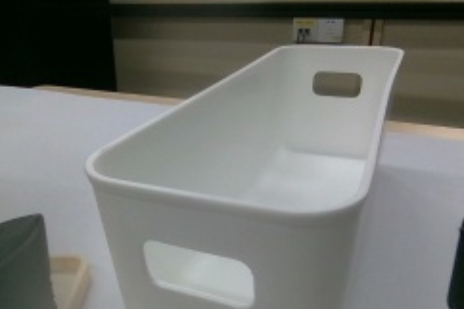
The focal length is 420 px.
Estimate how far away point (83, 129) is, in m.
0.48
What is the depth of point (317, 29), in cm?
141.6
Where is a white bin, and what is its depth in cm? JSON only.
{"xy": [208, 210], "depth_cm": 12.6}
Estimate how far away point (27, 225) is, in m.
0.08
